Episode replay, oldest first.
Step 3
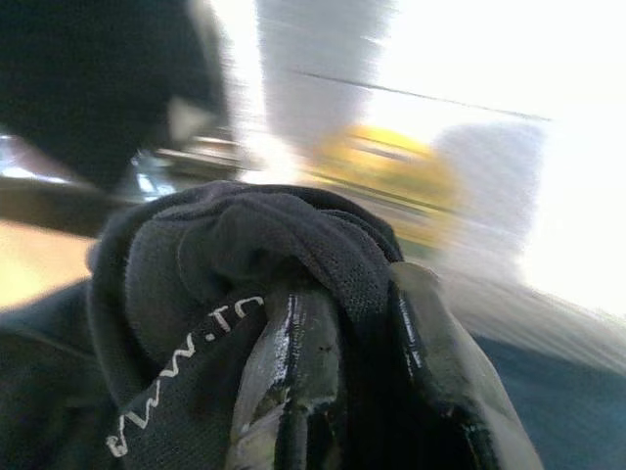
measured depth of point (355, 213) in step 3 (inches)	5.1
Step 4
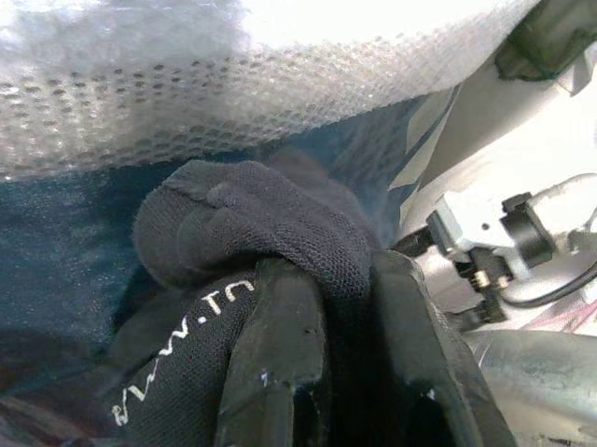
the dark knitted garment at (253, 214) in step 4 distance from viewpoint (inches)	3.5
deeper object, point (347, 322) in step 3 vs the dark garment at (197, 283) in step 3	dark garment at (197, 283) in step 3
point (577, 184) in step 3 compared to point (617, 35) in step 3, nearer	point (617, 35) in step 3
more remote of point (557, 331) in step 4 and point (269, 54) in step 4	point (557, 331) in step 4
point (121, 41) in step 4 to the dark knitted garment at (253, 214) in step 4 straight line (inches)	3.4
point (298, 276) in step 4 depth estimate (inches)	3.0
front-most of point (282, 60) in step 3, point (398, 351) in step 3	point (398, 351) in step 3
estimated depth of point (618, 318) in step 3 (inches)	9.1
